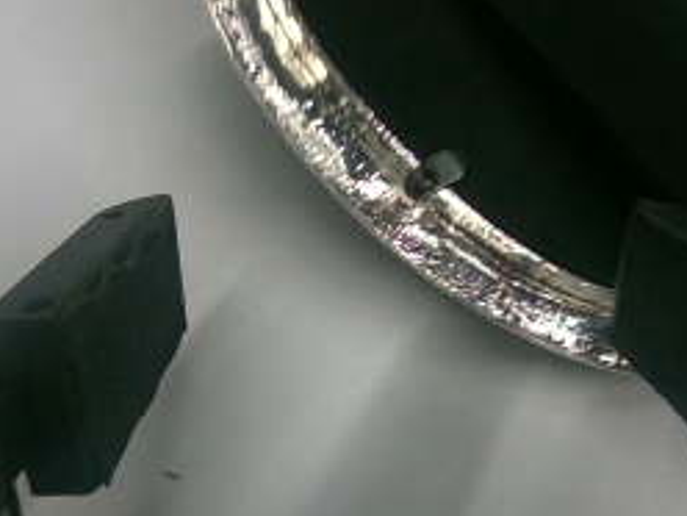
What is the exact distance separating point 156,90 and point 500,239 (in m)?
0.088

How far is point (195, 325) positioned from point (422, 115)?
5.7cm

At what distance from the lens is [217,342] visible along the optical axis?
112mm

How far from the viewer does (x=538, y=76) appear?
0.400 feet

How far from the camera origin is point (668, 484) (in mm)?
117

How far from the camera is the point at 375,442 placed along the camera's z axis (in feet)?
0.357

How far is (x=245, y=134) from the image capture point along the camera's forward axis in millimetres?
141

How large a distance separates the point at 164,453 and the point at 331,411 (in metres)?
0.029

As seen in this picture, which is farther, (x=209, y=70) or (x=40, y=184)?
(x=209, y=70)

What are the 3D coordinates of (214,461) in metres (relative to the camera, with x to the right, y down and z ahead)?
(-0.021, 0.034, 0.101)

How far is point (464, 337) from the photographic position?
0.409 feet

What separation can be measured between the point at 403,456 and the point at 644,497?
4.9cm

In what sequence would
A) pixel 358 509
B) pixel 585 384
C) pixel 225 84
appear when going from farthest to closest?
pixel 225 84 → pixel 585 384 → pixel 358 509

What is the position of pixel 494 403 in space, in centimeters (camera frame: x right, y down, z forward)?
(3.0, 2.9, 11.8)

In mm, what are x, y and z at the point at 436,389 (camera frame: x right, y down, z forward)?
(18, 26, 117)

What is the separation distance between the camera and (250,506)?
0.098m

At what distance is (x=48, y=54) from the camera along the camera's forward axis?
14.0cm

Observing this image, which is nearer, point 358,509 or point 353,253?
point 358,509

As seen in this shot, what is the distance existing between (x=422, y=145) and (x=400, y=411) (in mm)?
49

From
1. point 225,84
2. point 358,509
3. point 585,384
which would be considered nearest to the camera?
point 358,509

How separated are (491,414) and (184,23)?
121mm

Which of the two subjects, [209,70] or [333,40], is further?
[209,70]

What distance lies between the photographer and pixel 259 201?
131 millimetres
